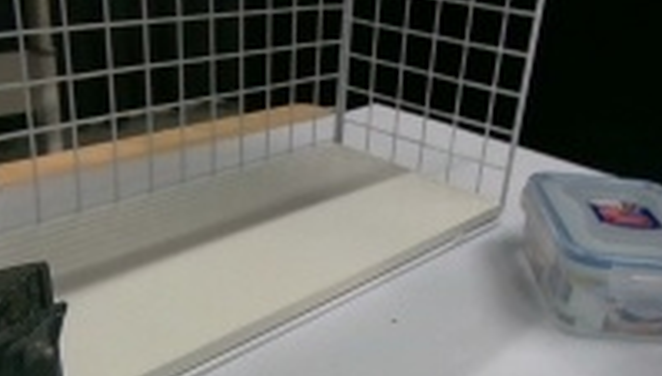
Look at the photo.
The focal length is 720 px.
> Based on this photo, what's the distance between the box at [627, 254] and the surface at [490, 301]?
8.1 cm
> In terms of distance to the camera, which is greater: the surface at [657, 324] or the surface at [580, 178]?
the surface at [580, 178]
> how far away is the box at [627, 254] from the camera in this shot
35.1 cm
